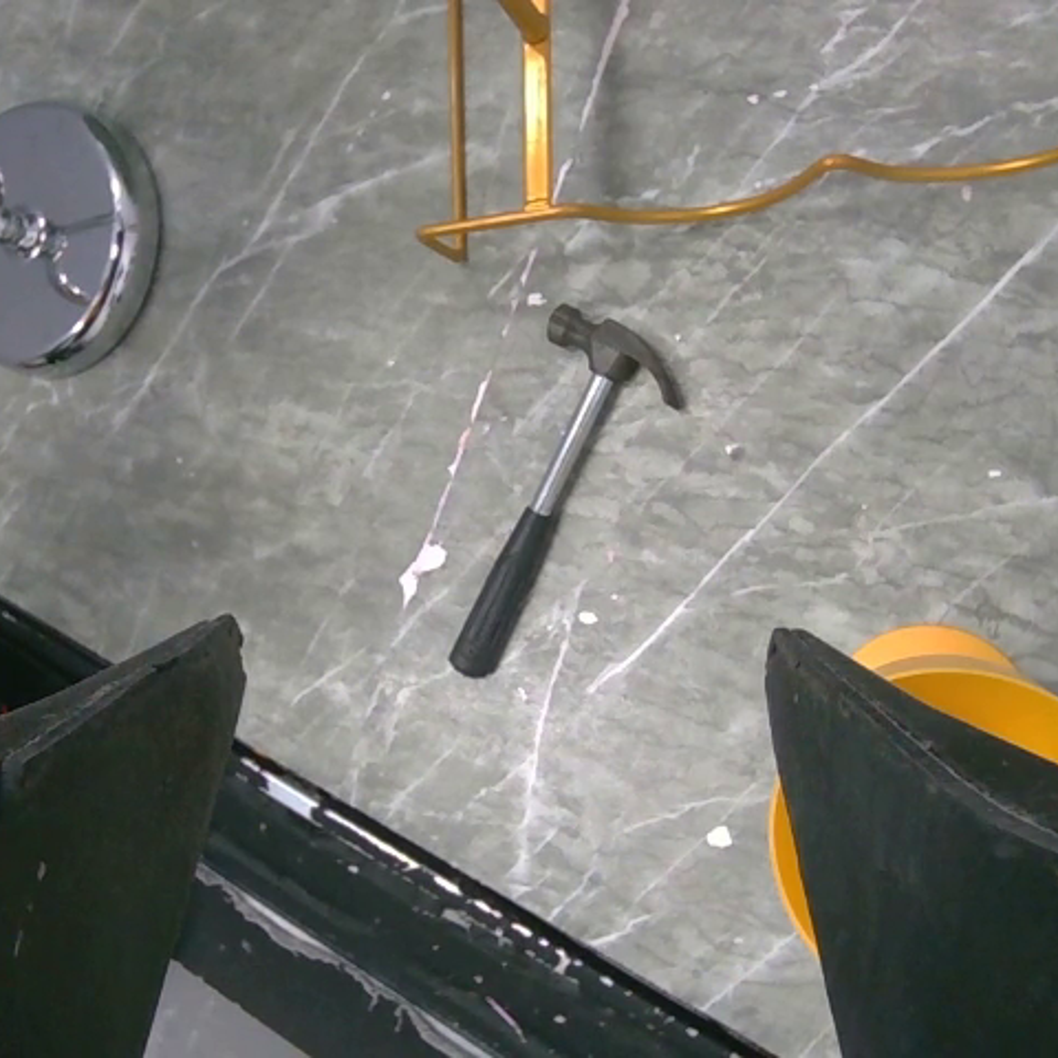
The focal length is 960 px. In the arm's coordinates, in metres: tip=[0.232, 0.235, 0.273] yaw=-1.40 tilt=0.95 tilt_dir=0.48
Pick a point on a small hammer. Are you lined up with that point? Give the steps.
Small hammer: pixel (605, 340)
Where the gripper would land if lowered vertically: (770, 582)
Gap right in the image ≈ -0.064 m
Gap up in the image ≈ 0.099 m
Image right, in the arm's axes = (cos(yaw), sin(yaw)) = (cos(-1.40), sin(-1.40)) = (0.170, -0.985)
Image up, in the arm's axes = (-sin(yaw), cos(yaw)) = (0.985, 0.170)
Move = gap right * image right + gap up * image up = -0.064 * (0.170, -0.985) + 0.099 * (0.985, 0.170) = (0.087, 0.080) m
Goal = tip + move = (0.232, 0.235) + (0.087, 0.080) = (0.319, 0.315) m
Distance to move = sqrt(0.087^2 + 0.080^2) = 0.118 m
Lined up (within 0.02 m)? 0.118 >= 0.02, so no
